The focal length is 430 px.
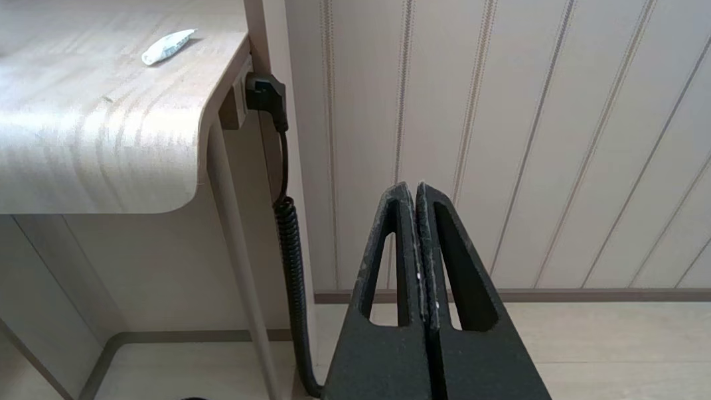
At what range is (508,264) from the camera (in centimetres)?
93.6

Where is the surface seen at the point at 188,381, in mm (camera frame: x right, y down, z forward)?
(-349, 380, 889)

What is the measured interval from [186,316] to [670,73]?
995 millimetres

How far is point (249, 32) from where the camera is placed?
425 mm

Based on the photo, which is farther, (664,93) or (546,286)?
(546,286)

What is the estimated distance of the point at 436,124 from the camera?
711mm

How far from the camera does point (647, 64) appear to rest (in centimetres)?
62.6

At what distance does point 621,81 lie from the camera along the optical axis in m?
0.646

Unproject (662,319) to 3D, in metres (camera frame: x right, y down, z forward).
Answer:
(0.722, 0.281, 0.948)

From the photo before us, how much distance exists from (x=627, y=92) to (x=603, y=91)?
3.8cm

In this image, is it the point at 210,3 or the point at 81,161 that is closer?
the point at 81,161

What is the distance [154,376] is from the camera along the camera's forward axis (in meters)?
0.900

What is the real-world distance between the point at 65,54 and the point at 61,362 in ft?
2.199

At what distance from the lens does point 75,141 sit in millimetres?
291

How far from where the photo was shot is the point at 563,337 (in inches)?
36.67

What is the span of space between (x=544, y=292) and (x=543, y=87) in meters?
0.545

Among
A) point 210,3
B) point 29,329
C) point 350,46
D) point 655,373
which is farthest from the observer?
point 655,373

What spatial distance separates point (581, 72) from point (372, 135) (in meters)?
0.342

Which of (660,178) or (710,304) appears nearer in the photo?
(660,178)

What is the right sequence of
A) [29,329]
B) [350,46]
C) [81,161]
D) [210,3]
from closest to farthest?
[81,161] → [210,3] → [350,46] → [29,329]

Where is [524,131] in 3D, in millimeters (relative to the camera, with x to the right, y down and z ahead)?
(287, -116, 712)

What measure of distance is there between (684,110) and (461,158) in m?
0.370

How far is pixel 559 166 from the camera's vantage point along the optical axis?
75.6 cm
